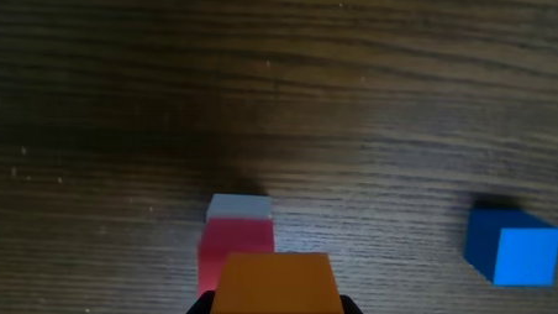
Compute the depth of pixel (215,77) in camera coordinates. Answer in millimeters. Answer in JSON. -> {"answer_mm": 174}
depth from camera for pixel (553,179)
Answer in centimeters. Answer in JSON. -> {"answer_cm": 19.0}
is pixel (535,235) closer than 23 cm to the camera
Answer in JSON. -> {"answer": true}
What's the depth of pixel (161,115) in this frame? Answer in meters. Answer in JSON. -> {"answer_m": 0.175}
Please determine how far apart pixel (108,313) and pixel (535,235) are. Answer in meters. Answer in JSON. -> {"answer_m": 0.196}
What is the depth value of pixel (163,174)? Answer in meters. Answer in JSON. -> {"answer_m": 0.180}
